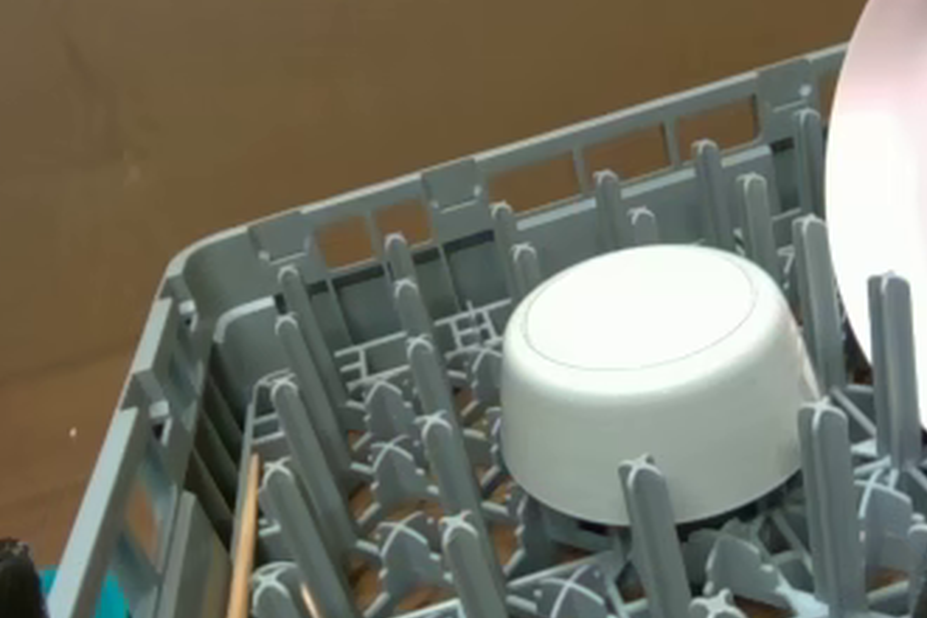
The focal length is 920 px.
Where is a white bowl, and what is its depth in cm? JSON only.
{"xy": [655, 358], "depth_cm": 28.3}
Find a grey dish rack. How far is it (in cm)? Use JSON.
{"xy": [318, 369], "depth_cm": 45.9}
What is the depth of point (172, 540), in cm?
32.3
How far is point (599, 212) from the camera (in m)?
0.48
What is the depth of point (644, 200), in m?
0.48
